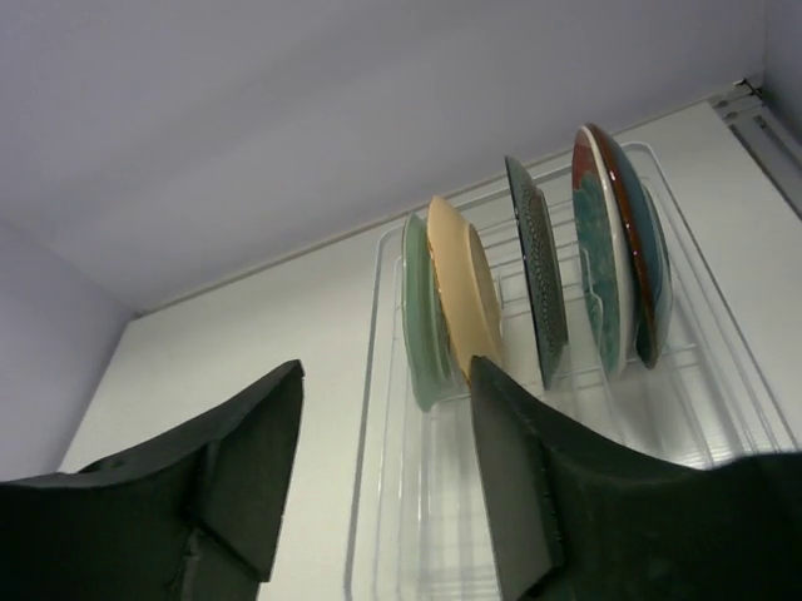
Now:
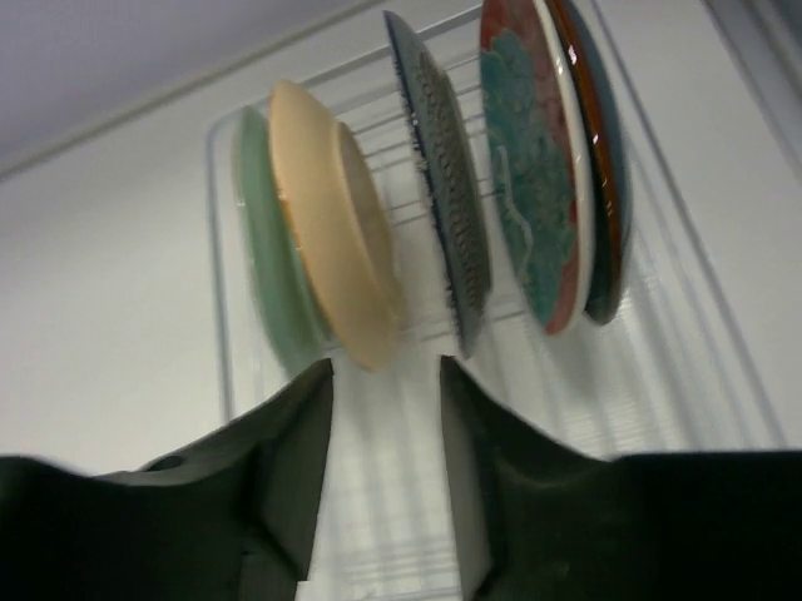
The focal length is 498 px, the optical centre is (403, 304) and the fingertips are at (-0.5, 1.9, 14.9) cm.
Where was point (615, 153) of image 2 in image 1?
[646, 238]
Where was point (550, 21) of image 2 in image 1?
[599, 155]
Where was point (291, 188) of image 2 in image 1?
[436, 251]
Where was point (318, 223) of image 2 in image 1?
[451, 277]
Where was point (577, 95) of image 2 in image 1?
[615, 198]
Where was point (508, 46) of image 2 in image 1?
[589, 183]
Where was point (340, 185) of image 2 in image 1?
[467, 258]
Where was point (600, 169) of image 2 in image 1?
[631, 244]
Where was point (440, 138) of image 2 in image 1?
[533, 223]
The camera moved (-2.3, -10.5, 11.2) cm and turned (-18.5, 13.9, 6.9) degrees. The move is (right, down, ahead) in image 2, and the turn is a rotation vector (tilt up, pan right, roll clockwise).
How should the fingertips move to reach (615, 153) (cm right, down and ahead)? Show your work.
Same point in image 1: (646, 238)
Lens distortion: small
Without the rotation = (646, 238) rotated by (18.5, -13.9, -6.9) degrees = (507, 51)
Shift in x = 507 − 615 = -108 px
Pixels from centre = 507 − 403 = 104 px
Depth = (focal length × move right − pixels from centre × move ahead) ÷ shift = (498 × (-2.3) − 104 × 11.2) ÷ (-108) = (-1145.4 − 1164.8) ÷ (-108) = -2310.2 ÷ (-108) = 21.4 cm
Right of the camera = (x − centre x) × depth ÷ focal length = (615 − 403) × 21.4 ÷ 498 = 9.1 cm
Down from the camera = (y − centre y) × depth ÷ focal length = (153 − 304) × 21.4 ÷ 498 = -6.5 cm
Offset = (right, down, depth) − fingertips = (9.1, -6.5, 21.4) − (-0.5, 1.9, 14.9) = (9.6, -8.4, 6.5) cm
Between the fingers? no
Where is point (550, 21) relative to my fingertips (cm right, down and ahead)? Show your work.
Same point in image 1: (599, 155)
Lens distortion: small
Without the rotation = (599, 155) rotated by (18.5, -13.9, -6.9) degrees = (459, -49)
Shift in x = 459 − 550 = -91 px
Pixels from centre = 459 − 403 = 56 px
Depth = (focal length × move right − pixels from centre × move ahead) ÷ shift = (498 × (-2.3) − 56 × 11.2) ÷ (-91) = (-1145.4 − 627.2) ÷ (-91) = -1772.6 ÷ (-91) = 19.5 cm
Right of the camera ≈ 5.9 cm
Down from the camera ≈ -11.2 cm
Offset = (right, down, depth) − fingertips = (5.9, -11.2, 19.5) − (-0.5, 1.9, 14.9) = (6.4, -13.1, 4.6) cm
Between the fingers? no
